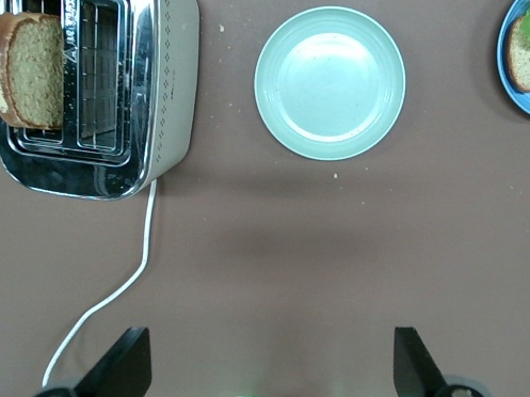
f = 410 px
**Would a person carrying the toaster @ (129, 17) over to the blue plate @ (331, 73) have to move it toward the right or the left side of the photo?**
Right

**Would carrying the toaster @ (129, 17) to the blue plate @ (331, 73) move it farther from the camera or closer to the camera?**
Farther

